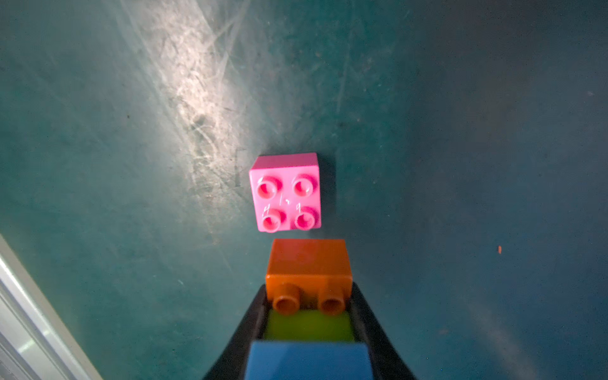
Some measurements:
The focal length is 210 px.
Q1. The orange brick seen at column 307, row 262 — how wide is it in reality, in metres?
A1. 0.031m

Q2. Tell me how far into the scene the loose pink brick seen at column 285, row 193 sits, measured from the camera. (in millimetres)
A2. 99mm

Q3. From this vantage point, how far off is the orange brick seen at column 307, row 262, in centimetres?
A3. 8.1cm

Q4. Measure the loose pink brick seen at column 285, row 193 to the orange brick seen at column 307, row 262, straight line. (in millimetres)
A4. 31mm

